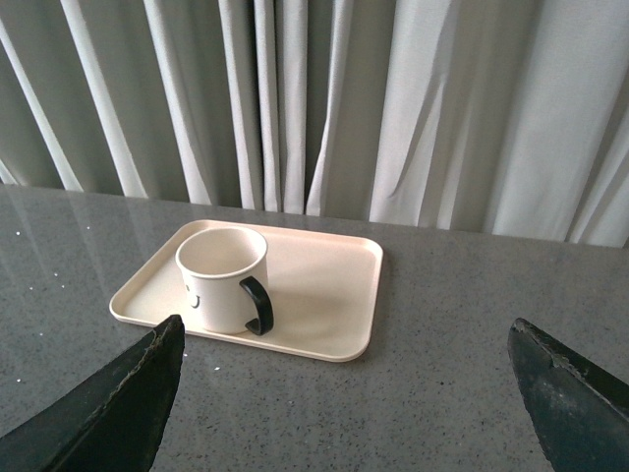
Input: Estimate the real-world distance between the mug located at (222,278) and the plate located at (323,295). [metres]
Output: 0.168 m
Input: What distance is there between the spot at pixel (557,147) and the spot at pixel (127,225), in metres?
Output: 0.675 m
Input: hey which is further back, the spot at pixel (127,225) or the mug located at (222,278)
Output: the spot at pixel (127,225)
Input: Which is farther from the spot the photo was taken from, the spot at pixel (190,199) or the plate located at (323,295)?
Output: the spot at pixel (190,199)
Input: What's the camera's distance to the spot at pixel (551,99), in metres?
Output: 0.471 m
Input: Please tell me the depth of the spot at pixel (557,147) as seen from the camera. [metres]
Output: 0.496 m
Input: Of the spot at pixel (130,439) and the spot at pixel (527,319), which sits deeper in the scene?
Output: the spot at pixel (527,319)
